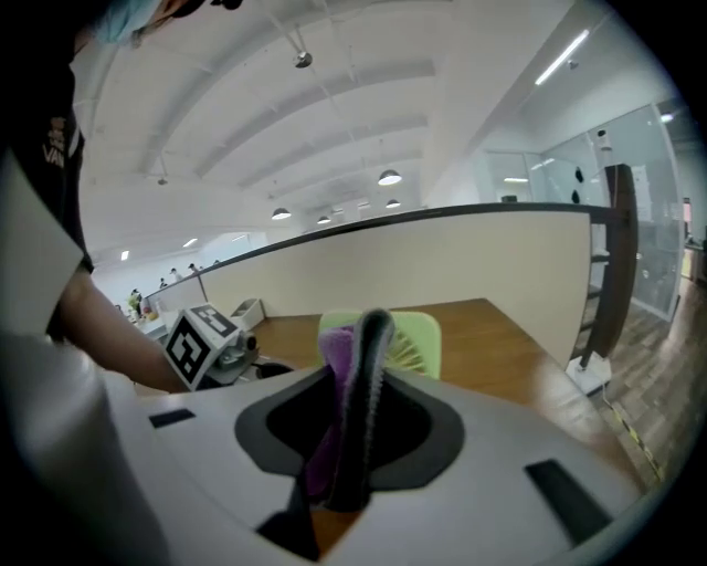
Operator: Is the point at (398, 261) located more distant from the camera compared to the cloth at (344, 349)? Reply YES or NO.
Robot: YES
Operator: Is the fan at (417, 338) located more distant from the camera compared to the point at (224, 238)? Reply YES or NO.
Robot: NO
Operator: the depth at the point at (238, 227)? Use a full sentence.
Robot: Measured from the camera, the point at (238, 227) is 446.5 centimeters away.
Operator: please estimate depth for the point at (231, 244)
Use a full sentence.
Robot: Measured from the camera, the point at (231, 244) is 565.8 centimeters away.
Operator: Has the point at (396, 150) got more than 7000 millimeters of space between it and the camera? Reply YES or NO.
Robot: NO
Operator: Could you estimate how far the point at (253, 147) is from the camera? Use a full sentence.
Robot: From where the picture was taken, the point at (253, 147) is about 275.5 centimeters away.
